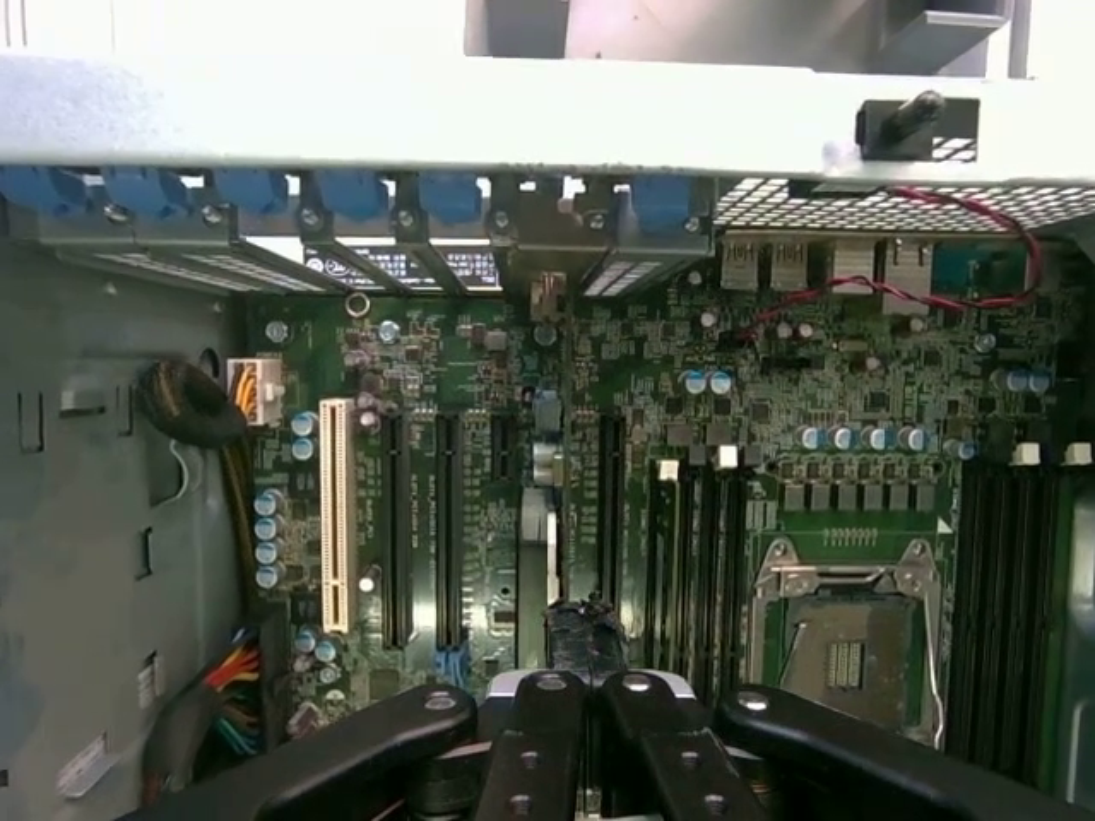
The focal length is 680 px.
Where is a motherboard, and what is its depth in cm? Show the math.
Location: (662, 457)
Edge pixels: (257, 483), (962, 494)
Size in the image = √((962 − 257)² + (494 − 483)²) = 705 px
Actual size ≈ 27.4 cm
Depth = focal length × actual size / size in the image = 680 × 27.4 / 705 = 26.4 cm
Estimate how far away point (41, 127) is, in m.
0.100
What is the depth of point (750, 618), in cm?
26.4
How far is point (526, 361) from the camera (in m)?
0.255
